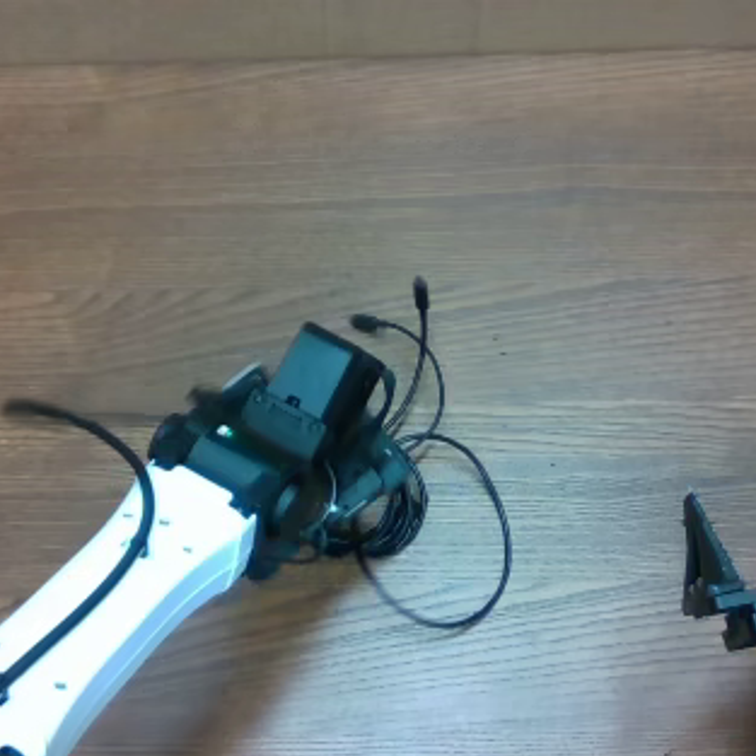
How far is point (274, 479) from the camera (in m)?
0.561
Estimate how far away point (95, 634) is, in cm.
47.3
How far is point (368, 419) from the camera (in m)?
0.774
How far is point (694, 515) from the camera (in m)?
0.733
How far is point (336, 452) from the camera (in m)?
0.747
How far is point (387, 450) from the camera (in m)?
0.763
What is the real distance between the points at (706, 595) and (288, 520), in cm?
27.9
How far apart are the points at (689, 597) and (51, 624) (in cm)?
43.5
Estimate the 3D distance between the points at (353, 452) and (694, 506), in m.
0.230
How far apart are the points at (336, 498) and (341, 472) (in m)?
0.020
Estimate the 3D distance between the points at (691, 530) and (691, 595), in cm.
4.4
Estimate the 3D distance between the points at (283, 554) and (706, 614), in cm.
27.9
